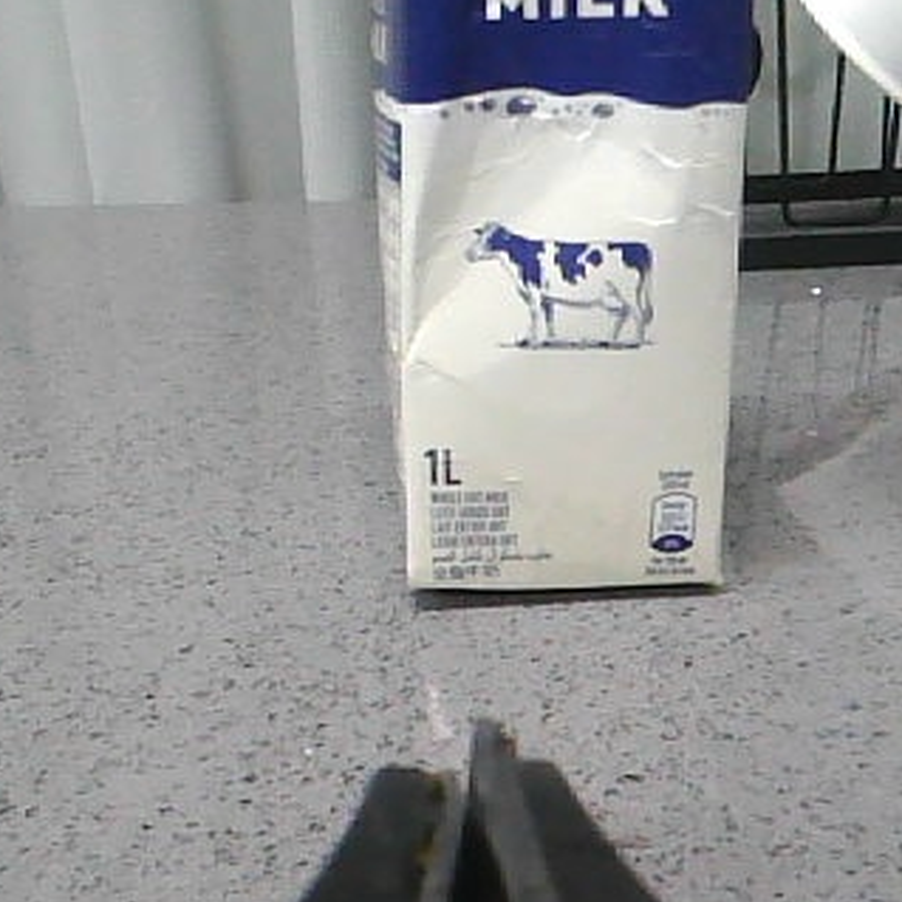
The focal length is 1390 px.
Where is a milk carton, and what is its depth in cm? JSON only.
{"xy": [564, 60], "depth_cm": 27.3}
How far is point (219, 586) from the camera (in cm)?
34.0
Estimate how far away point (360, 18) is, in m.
0.701
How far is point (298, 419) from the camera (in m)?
0.444
